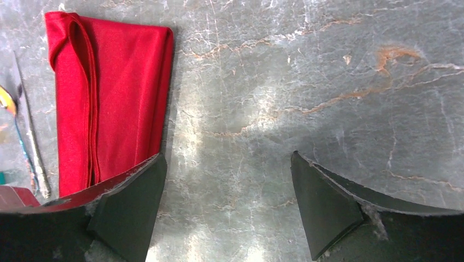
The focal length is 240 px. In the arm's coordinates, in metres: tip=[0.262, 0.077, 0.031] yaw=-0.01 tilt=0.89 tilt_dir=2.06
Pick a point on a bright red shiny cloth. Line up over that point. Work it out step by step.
Bright red shiny cloth: at (110, 57)
Spot straight below the gripper: (246, 150)
Error right in the image ≈ -0.146 m
Error up in the image ≈ 0.079 m
Image right, in the arm's axes = (cos(yaw), sin(yaw)) = (cos(-0.01), sin(-0.01)) = (1.000, -0.010)
Image up, in the arm's axes = (-sin(yaw), cos(yaw)) = (0.010, 1.000)
Move = error right × image right + error up × image up = -0.146 × (1.000, -0.010) + 0.079 × (0.010, 1.000) = (-0.145, 0.080) m
Goal = tip + move = (0.262, 0.077) + (-0.145, 0.080) = (0.117, 0.157) m
Distance to move = √((-0.145)² + 0.080²) = 0.166 m
Already lined up (within 0.02 m)? 0.166 ≥ 0.02, so no
